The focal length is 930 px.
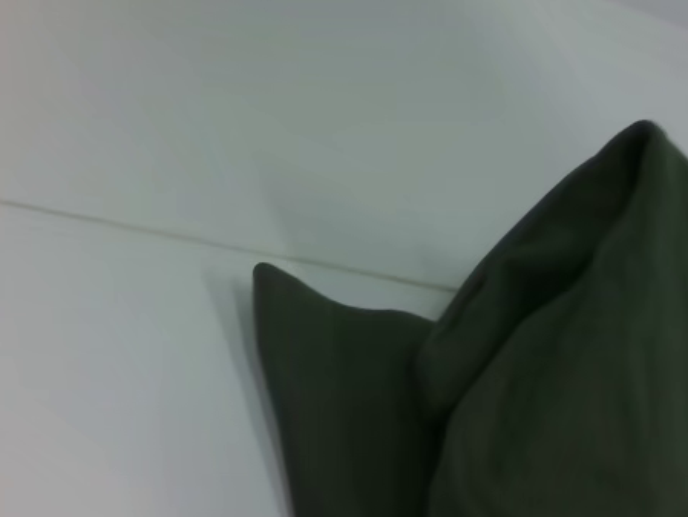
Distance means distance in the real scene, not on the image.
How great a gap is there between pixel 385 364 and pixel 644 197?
4.32 inches

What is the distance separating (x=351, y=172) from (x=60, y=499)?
0.864ft

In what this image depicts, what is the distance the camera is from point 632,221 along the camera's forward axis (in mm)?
324

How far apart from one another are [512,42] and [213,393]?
554 mm

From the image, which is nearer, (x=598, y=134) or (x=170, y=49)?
(x=170, y=49)

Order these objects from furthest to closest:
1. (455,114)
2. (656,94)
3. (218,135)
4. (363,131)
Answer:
(656,94) → (455,114) → (363,131) → (218,135)

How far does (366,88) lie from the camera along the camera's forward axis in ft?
1.887

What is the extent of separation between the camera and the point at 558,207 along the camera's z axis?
0.343m

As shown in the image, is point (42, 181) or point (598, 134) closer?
point (42, 181)

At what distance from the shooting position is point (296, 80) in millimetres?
539

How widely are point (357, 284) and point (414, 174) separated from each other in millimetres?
129

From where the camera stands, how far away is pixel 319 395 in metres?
0.326

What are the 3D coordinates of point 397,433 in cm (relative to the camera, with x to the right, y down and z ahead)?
(1.9, 6.2, 32.9)

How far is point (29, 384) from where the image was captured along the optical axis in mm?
277

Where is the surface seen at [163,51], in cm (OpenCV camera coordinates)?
(-9.6, -11.0, 49.5)

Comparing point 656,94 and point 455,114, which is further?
point 656,94

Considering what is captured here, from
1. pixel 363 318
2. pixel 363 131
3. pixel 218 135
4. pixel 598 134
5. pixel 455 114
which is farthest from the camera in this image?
pixel 598 134

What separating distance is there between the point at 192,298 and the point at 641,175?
0.536 feet

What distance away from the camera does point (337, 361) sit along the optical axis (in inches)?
13.61

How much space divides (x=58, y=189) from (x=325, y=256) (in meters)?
0.114

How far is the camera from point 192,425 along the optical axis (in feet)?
0.959

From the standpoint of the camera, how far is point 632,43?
37.49 inches

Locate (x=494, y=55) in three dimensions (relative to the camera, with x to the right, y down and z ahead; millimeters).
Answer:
(115, -156, 732)
